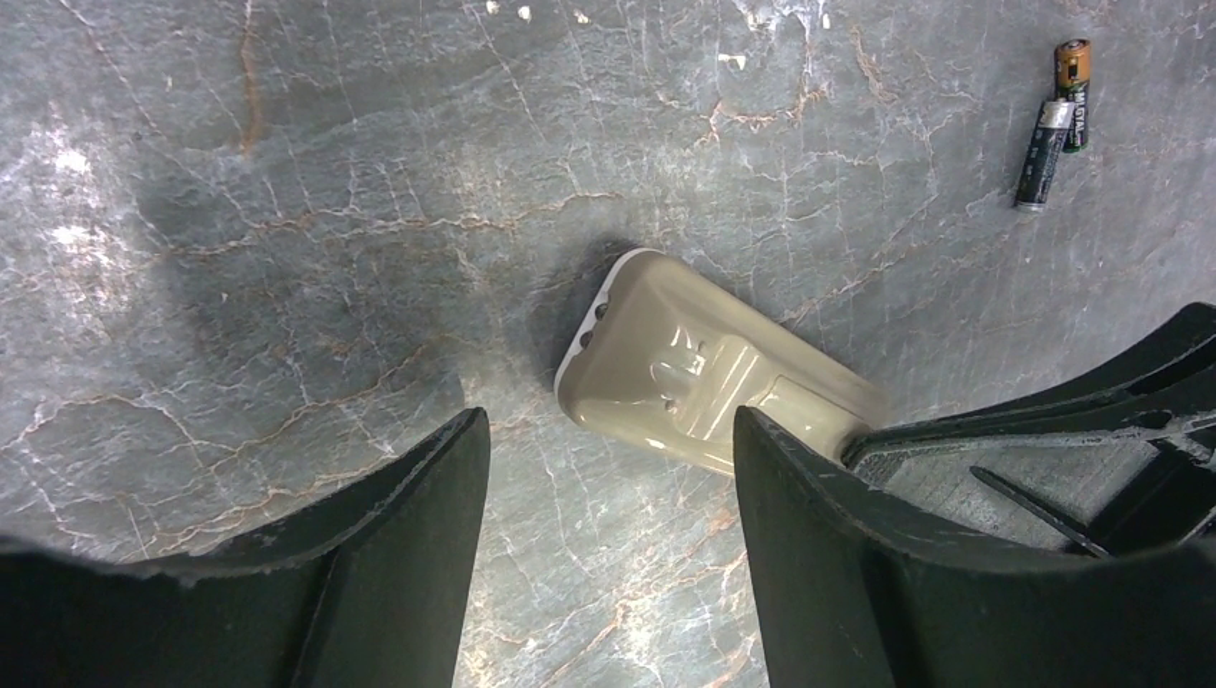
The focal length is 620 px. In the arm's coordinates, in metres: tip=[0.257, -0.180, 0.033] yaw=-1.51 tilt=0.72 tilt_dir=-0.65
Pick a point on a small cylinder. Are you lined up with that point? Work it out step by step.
Small cylinder: at (1053, 122)
Going straight down, the gripper lands at: (592, 409)
Offset right in the image ≈ 0.201 m
Offset up in the image ≈ 0.066 m
Image right, in the arm's axes = (cos(yaw), sin(yaw)) = (cos(-1.51), sin(-1.51)) = (0.061, -0.998)
Image up, in the arm's axes = (-sin(yaw), cos(yaw)) = (0.998, 0.061)
Move = offset right × image right + offset up × image up = 0.201 × (0.061, -0.998) + 0.066 × (0.998, 0.061) = (0.078, -0.197) m
New position = tip + move = (0.257, -0.180) + (0.078, -0.197) = (0.335, -0.377) m
Length of the move = √(0.078² + (-0.197)²) = 0.212 m
Lined up (within 0.02 m)? 0.212 ≥ 0.02, so no
